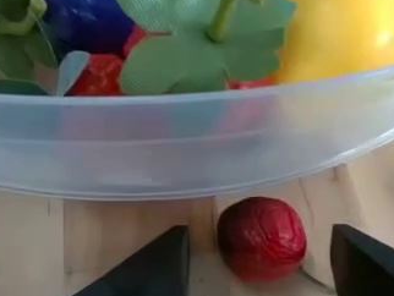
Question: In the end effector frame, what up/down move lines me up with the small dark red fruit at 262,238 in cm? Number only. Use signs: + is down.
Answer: -0.7

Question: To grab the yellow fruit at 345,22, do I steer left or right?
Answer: right

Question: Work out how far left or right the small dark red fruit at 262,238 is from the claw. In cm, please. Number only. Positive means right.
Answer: -0.2

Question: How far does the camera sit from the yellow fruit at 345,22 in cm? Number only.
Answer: 9.3

